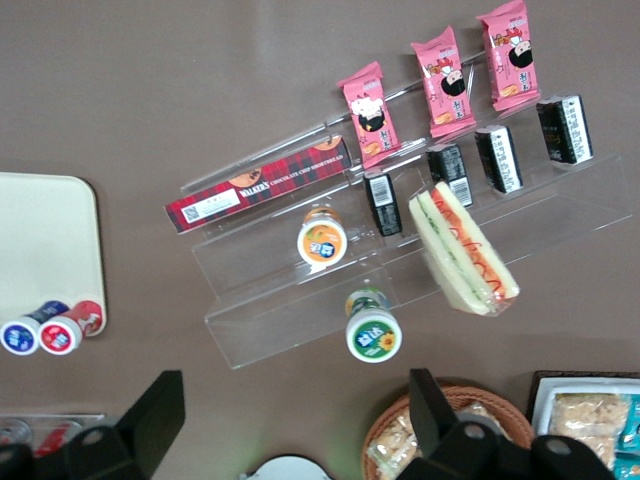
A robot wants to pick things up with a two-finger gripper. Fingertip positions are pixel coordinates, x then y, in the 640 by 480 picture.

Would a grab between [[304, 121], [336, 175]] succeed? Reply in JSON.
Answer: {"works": false, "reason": "off_balance"}

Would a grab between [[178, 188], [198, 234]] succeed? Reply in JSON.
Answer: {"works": false, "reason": "off_balance"}

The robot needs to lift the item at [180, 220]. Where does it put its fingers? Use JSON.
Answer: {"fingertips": [[250, 159], [270, 206]]}

